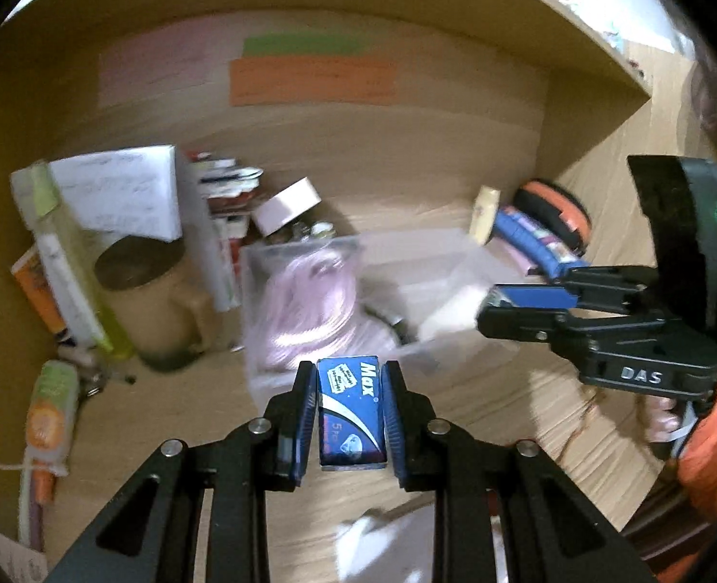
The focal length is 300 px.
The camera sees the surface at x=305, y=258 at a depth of twenty-four centimetres.
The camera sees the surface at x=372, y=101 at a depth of thirty-three centimetres.
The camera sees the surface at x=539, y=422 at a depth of twenty-two centimetres.
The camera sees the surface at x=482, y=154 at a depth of forty-three centimetres.
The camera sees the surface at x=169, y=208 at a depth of seventeen centimetres.
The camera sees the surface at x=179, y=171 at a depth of eighteen centimetres.
